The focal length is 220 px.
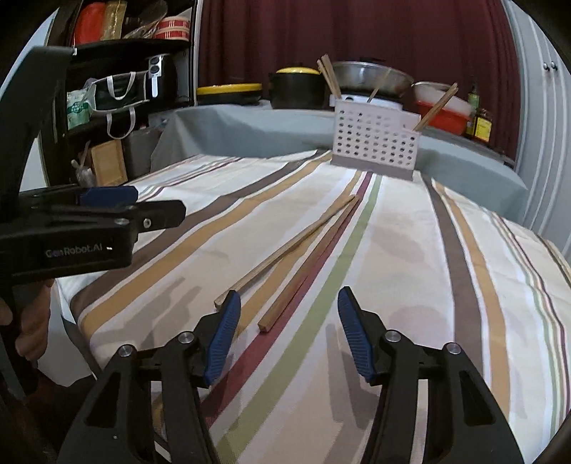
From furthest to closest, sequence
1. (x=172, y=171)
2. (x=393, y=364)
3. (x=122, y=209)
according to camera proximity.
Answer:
(x=172, y=171) → (x=122, y=209) → (x=393, y=364)

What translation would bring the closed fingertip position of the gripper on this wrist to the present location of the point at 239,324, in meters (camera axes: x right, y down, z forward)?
(-0.033, 0.019, 0.003)

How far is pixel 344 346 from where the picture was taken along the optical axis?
120mm

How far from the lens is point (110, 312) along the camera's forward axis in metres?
0.125

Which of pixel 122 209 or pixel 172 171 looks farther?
pixel 172 171

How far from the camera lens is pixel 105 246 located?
0.067 meters

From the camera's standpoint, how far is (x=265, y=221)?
24.2 centimetres

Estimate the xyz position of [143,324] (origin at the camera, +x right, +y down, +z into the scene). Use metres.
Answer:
(-0.104, 0.061, 0.123)

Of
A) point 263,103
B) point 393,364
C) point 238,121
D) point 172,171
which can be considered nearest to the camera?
point 393,364

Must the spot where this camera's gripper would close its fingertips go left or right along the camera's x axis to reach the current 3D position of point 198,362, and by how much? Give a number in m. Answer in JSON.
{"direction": "left", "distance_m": 0.034}

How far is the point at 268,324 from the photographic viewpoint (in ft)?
0.430

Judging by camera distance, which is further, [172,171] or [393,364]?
[172,171]

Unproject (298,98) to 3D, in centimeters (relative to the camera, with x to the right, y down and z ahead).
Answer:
(3.6, -50.5, 66.0)

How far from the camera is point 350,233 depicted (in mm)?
225

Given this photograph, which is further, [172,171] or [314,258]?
[172,171]

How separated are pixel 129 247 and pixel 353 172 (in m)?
0.408

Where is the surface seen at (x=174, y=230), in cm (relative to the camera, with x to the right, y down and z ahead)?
(-12.9, -1.1, 22.4)

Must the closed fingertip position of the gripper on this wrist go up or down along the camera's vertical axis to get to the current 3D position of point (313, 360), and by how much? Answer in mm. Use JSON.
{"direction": "down", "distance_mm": 33}

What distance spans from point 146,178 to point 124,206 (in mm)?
409

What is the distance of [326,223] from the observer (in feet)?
0.789

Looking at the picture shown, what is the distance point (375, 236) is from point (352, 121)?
0.954ft

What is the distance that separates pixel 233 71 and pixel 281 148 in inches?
35.14

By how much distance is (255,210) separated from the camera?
26.4 centimetres

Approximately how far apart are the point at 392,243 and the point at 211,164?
42.2 cm

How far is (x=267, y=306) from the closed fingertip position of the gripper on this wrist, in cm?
2.4

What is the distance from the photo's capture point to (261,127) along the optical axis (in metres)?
0.617

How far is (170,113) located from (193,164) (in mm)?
804
